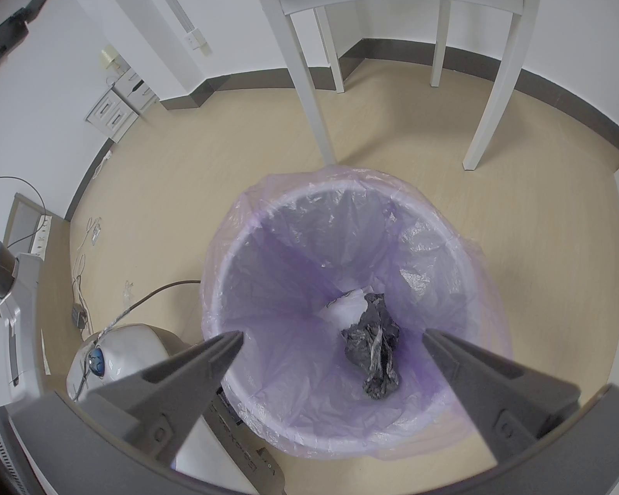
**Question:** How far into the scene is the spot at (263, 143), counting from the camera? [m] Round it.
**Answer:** Depth: 0.60 m.

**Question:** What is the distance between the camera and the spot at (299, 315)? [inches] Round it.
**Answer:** 11 in, roughly.

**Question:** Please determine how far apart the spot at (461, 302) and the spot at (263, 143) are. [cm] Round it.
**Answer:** Just about 66 cm.

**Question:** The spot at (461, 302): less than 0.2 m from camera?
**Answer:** yes

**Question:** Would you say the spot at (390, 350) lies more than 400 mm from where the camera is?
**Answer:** no

